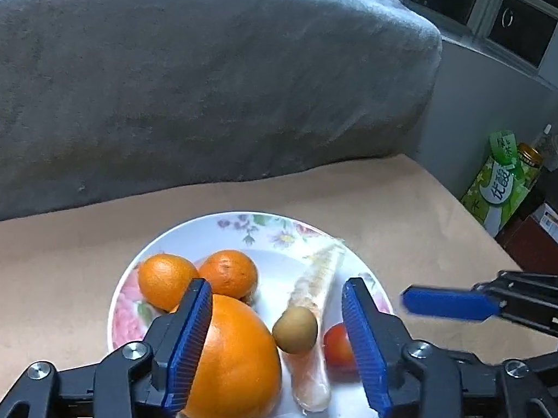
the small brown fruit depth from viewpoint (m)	0.164
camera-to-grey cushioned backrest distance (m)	0.203
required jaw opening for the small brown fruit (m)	0.024
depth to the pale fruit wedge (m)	0.198
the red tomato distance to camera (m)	0.177
